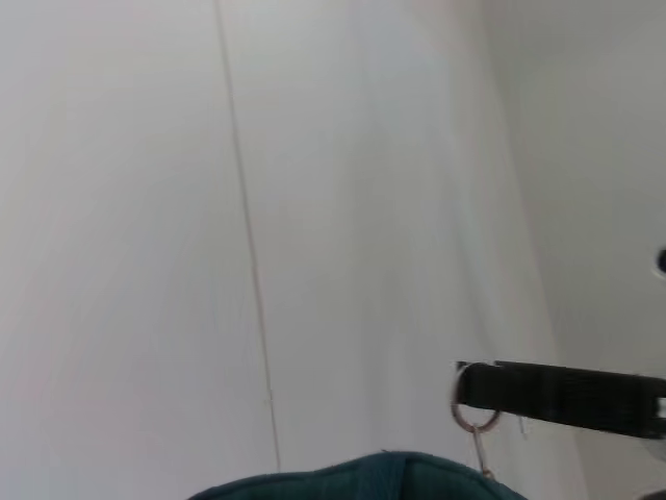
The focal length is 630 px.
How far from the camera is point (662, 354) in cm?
146.6

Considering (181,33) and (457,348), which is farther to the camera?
(457,348)

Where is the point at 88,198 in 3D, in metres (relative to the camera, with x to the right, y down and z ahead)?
(-0.199, -0.046, 0.536)

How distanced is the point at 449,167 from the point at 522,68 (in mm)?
594

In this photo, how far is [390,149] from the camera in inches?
41.70

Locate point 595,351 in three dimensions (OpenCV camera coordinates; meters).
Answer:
(0.647, 0.237, 1.535)

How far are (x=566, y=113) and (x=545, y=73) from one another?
0.123 m

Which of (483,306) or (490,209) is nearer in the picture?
(483,306)

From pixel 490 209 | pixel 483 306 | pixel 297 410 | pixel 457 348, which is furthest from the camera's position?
pixel 490 209

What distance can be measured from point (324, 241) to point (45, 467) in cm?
45.0

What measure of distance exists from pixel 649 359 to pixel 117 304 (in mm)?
1335

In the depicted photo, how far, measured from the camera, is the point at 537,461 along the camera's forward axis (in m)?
1.266

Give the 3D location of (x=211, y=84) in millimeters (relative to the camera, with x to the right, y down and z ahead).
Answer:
(-128, -188, 712)

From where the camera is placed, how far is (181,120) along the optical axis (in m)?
0.655

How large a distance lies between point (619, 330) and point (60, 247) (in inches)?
53.90

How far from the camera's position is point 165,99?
2.117 ft

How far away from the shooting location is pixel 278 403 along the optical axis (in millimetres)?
666

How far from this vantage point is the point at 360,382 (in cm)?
80.4

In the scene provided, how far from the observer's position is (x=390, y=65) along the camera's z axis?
115.4 centimetres

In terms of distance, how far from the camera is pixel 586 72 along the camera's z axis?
1.610 meters

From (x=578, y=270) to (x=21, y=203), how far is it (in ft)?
4.541

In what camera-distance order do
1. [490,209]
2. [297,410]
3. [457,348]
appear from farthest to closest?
[490,209] → [457,348] → [297,410]

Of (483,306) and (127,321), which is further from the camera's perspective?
(483,306)
